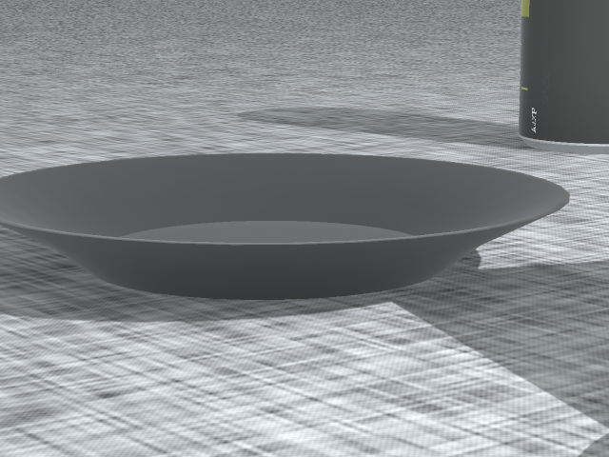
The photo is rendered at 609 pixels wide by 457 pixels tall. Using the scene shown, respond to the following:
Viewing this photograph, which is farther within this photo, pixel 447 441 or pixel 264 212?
pixel 264 212

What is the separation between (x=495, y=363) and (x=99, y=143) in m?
0.436

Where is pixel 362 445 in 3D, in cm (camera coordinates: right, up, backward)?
(1.1, -4.1, -32.3)

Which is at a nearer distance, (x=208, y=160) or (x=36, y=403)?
(x=36, y=403)

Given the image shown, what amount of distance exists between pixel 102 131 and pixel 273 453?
1.759 ft

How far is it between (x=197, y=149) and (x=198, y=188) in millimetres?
207

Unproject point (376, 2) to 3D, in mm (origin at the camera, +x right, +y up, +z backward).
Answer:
(103, 325, -2438)

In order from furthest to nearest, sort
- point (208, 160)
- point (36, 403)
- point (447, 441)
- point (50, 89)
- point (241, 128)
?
point (50, 89), point (241, 128), point (208, 160), point (36, 403), point (447, 441)

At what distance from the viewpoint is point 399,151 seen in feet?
2.492

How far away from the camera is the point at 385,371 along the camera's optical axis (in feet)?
1.238

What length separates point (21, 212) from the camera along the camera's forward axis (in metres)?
0.502

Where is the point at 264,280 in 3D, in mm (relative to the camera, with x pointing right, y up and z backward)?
(-11, -13, -441)

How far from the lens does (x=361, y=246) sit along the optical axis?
0.420m

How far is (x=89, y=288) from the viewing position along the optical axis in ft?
1.529

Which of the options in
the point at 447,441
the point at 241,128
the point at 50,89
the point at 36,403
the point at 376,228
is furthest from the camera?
the point at 50,89

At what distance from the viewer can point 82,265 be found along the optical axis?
0.470 metres

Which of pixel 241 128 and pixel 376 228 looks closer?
pixel 376 228

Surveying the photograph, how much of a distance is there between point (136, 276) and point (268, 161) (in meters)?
0.137

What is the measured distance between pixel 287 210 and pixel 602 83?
23.6cm

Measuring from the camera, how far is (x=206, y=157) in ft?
1.905

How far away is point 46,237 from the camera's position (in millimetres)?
441

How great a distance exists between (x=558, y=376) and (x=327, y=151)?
0.395 metres

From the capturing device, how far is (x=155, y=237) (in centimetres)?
52.2
